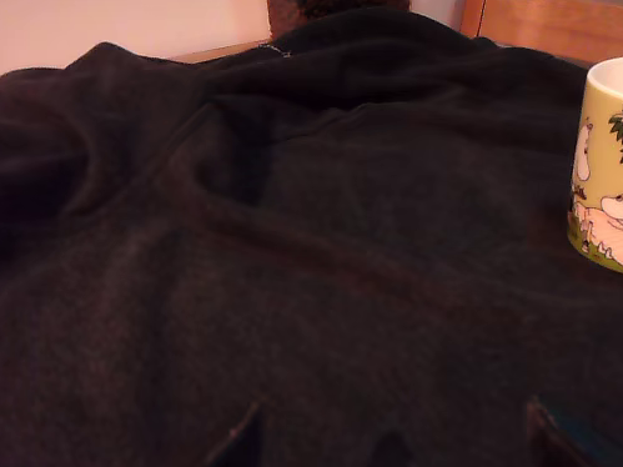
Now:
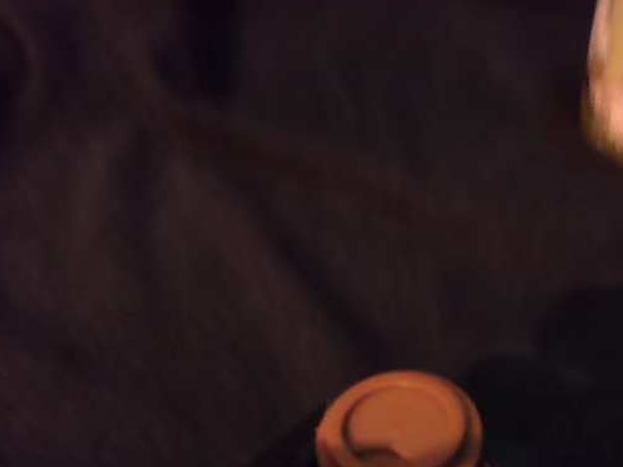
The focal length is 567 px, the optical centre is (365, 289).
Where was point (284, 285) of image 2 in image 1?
[293, 350]
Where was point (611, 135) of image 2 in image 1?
[594, 242]
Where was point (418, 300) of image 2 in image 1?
[417, 369]
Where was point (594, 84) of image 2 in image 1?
[578, 202]
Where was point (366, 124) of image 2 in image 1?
[378, 227]
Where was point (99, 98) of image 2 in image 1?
[146, 196]
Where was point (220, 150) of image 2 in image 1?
[247, 241]
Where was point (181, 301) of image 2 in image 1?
[198, 359]
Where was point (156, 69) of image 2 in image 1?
[199, 177]
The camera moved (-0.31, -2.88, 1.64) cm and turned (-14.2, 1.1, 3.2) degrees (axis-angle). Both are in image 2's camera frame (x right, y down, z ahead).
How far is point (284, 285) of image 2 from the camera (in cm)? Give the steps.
In image 1: (293, 350)
Lens distortion: small
Without the rotation = (293, 350) rotated by (14.2, -1.1, -3.2) degrees = (281, 213)
Parallax in y = 213 - 285 = -72 px
Pixels from centre = 213 - 289 = -76 px
Depth = (focal length * move down - pixels from centre * move ahead) / parallax = (567 * (-2.88) - (-76) * 1.64) / (-72) = (-1632.96 - (-124.64)) / (-72) = -1508.32 / (-72) = 20.9 cm
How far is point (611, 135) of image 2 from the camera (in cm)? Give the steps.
In image 1: (594, 242)
Lens distortion: small
Without the rotation = (594, 242) rotated by (14.2, -1.1, -3.2) degrees = (587, 82)
Parallax in y = 82 - 135 = -53 px
Pixels from centre = 82 - 289 = -207 px
Depth = (focal length * move down - pixels from centre * move ahead) / parallax = (567 * (-2.88) - (-207) * 1.64) / (-53) = (-1632.96 - (-339.48)) / (-53) = -1293.48 / (-53) = 24.4 cm
